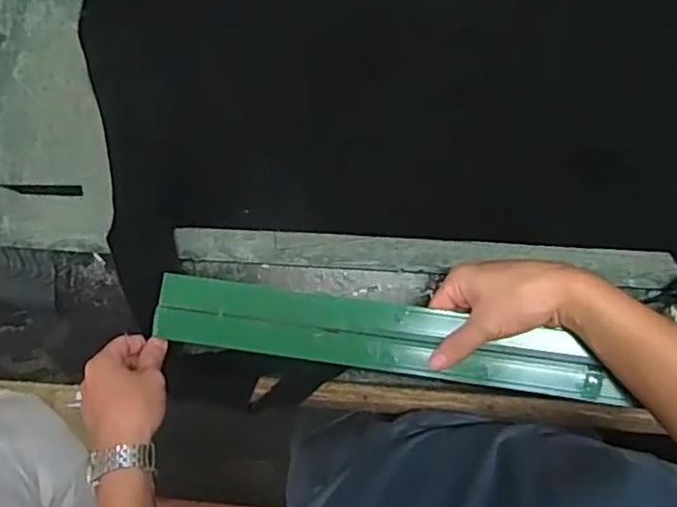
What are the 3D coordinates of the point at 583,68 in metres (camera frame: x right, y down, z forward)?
(0.245, -0.184, 0.640)

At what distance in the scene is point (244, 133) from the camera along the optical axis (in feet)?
2.139

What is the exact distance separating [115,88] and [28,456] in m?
1.128

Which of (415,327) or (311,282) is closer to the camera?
(415,327)

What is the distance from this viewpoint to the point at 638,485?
1.019 feet

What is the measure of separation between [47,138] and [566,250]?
1.756 ft

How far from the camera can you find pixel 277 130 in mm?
653

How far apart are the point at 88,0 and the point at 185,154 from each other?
0.607ft

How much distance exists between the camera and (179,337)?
622 mm

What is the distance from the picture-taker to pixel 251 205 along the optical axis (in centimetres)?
64.4

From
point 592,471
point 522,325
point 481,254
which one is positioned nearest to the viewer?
point 592,471

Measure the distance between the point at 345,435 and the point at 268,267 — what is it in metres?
0.194

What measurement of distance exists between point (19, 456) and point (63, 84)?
3.618 ft

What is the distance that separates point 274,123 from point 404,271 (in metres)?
0.201

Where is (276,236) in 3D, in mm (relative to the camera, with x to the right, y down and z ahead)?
(-62, -17, 642)

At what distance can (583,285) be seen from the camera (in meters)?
0.506

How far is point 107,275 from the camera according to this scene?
26.36 inches

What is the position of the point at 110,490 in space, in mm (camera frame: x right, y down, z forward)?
(-187, 195, 526)

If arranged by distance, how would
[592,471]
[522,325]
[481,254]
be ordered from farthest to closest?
[481,254]
[522,325]
[592,471]

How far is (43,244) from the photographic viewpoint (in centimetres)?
65.2

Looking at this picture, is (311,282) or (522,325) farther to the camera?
(311,282)

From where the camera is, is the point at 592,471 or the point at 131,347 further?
the point at 131,347

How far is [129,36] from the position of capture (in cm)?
64.8
